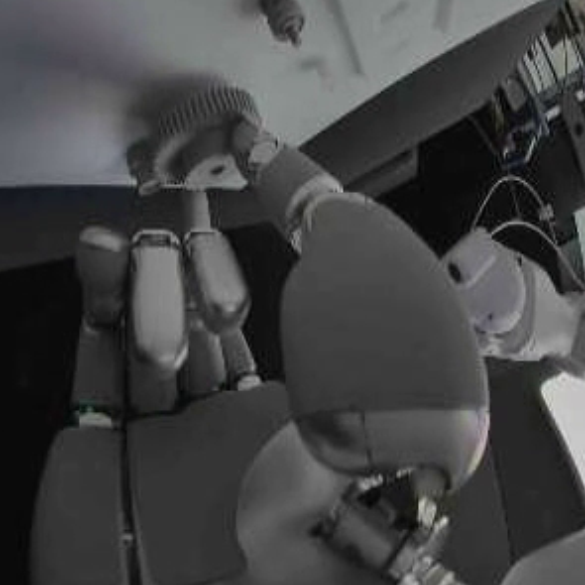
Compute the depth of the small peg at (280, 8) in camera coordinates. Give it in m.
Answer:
0.071 m
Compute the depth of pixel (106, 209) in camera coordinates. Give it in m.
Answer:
0.174 m
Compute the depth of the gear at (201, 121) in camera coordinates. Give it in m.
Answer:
0.100 m
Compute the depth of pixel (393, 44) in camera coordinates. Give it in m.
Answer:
0.131 m
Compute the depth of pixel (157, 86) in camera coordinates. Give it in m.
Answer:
0.090 m
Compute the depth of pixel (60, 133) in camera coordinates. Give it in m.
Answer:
0.079 m
